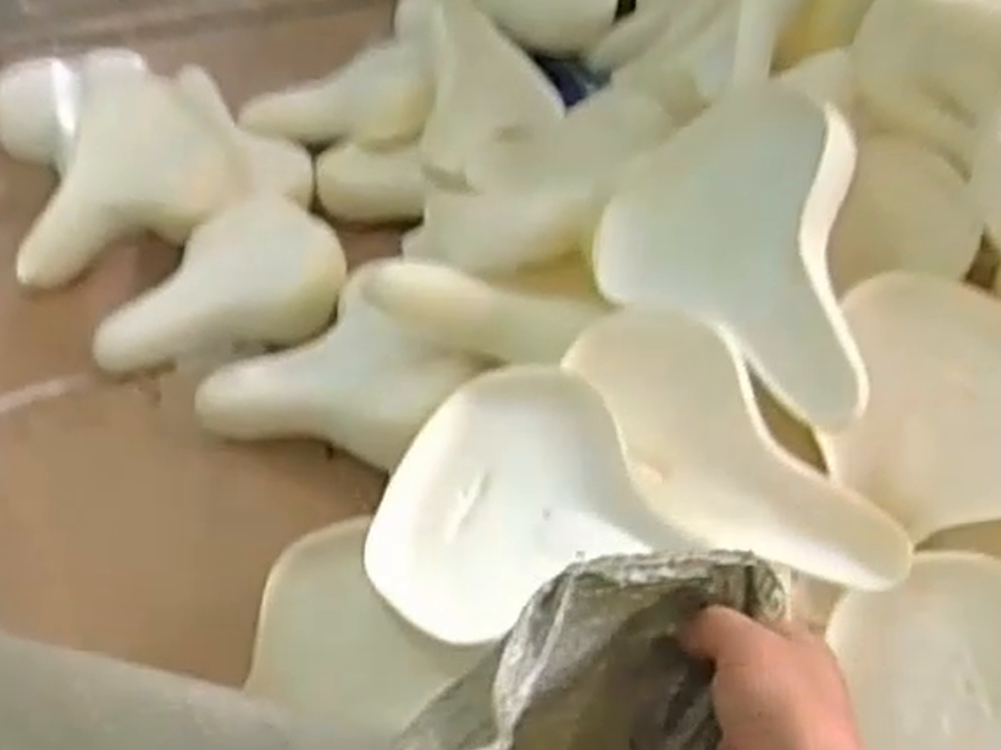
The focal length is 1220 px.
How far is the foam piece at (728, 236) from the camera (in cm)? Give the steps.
Edge pixels: (795, 86), (797, 419)
Physical size: about 22.3 cm
Size in pixels = sqrt((797 - 795)^2 + (419 - 86)^2) = 333 px
Distance = focal length * physical size / size in pixels = 1220 * 22.3 / 333 = 81.7 cm
